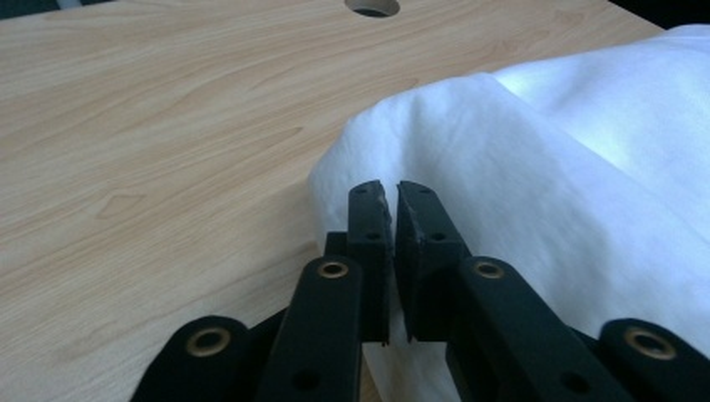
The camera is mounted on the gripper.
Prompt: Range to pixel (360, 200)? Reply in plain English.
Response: The camera is separated from pixel (360, 200) by 9.7 centimeters.

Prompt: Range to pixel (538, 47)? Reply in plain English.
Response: The camera is separated from pixel (538, 47) by 30.8 centimeters.

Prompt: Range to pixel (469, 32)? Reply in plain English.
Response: The camera is separated from pixel (469, 32) by 31.1 centimeters.

